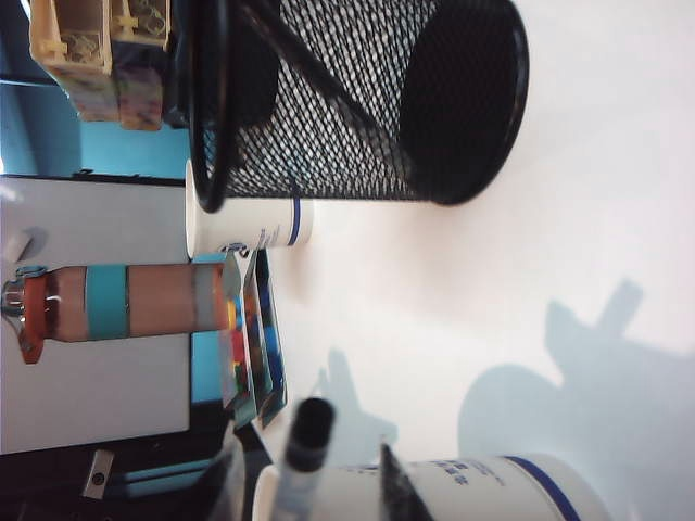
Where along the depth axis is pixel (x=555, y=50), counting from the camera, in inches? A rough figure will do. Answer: approximately 6in
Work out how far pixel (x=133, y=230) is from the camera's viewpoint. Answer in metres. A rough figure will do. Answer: approximately 2.32m
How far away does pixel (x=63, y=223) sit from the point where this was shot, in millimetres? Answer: approximately 2198mm
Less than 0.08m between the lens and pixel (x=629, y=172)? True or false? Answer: false
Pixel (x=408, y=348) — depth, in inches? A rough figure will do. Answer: approximately 9in
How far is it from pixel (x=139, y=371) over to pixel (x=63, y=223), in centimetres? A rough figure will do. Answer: approximately 75cm
